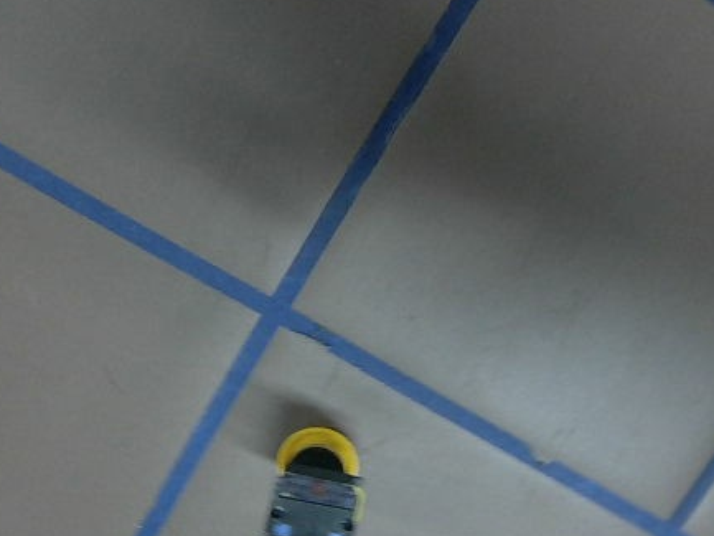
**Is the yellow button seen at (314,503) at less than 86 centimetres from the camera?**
Yes

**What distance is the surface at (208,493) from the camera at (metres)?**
Roughly 0.402 metres.

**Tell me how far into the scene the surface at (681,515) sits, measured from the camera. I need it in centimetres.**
The surface at (681,515) sits about 40.1 centimetres away.

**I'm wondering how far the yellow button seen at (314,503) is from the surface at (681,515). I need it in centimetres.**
roughly 20.6 centimetres

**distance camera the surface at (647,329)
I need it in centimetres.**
Its depth is about 38.1 centimetres.

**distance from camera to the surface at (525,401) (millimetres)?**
Around 390 millimetres.

